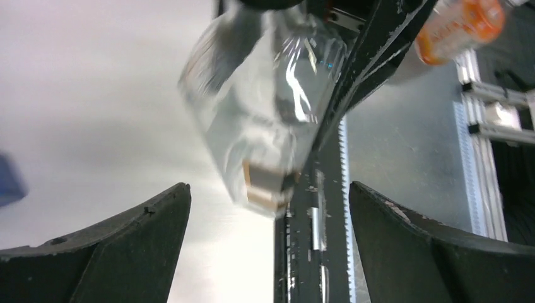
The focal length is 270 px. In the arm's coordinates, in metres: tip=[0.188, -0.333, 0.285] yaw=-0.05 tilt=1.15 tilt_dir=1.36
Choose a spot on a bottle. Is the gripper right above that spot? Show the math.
Bottle: pixel (260, 74)
Where the gripper would land: (206, 207)
Offset right in the picture ≈ -0.019 m, ignoring height (the point only appears right of the landing spot because of the viewpoint)
Offset up in the picture ≈ 0.039 m
Picture right, in the arm's axes = (cos(yaw), sin(yaw)) = (cos(-0.05), sin(-0.05)) = (0.999, -0.050)
Picture up, in the arm's axes = (-sin(yaw), cos(yaw)) = (0.050, 0.999)
Move = offset right * picture right + offset up * picture up = -0.019 * (0.999, -0.050) + 0.039 * (0.050, 0.999) = (-0.017, 0.040) m
Target = tip + move = (0.188, -0.333) + (-0.017, 0.040) = (0.171, -0.293) m
Length of the move = sqrt((-0.017)^2 + 0.040^2) = 0.043 m
Lined up (within 0.02 m)? 0.043 >= 0.02, so no
